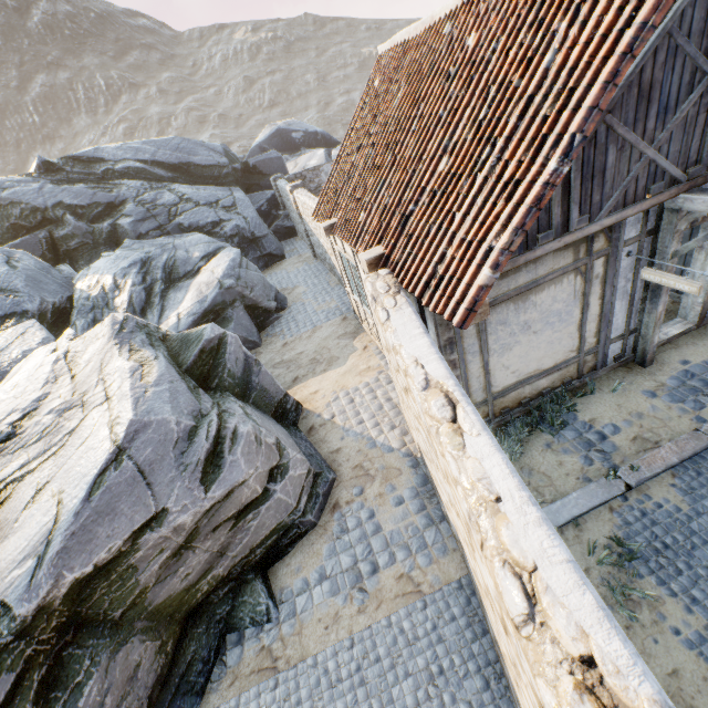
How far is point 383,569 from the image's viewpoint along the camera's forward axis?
4906 mm

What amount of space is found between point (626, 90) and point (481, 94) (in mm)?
1602

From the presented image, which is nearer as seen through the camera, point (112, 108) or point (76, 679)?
point (76, 679)

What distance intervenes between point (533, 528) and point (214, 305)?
34.0ft

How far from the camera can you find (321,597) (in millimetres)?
4848

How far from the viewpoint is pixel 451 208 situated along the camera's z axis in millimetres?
4469

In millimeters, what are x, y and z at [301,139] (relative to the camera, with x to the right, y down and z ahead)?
(-4101, -16704, 27625)

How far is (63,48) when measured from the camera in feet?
221

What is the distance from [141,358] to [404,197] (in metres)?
4.74

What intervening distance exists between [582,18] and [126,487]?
671 cm

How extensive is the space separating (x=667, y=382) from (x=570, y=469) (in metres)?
2.48

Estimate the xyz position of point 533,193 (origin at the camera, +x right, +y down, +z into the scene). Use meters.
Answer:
(1.70, -1.52, 3.35)

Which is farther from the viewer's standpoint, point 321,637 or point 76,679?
point 321,637

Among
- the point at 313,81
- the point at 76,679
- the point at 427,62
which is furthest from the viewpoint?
the point at 313,81

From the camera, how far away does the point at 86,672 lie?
3.56m

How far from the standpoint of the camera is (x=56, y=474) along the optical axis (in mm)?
4266

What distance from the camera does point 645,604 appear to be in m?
3.84

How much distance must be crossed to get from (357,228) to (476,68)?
3.01 metres

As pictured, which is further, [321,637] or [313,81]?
[313,81]

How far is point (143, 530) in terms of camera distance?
12.7ft

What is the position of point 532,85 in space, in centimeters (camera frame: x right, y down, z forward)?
(190, -285, 376)

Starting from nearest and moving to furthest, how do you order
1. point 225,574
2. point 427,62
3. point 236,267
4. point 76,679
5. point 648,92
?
point 76,679
point 648,92
point 225,574
point 427,62
point 236,267

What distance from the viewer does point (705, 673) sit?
3.34 meters
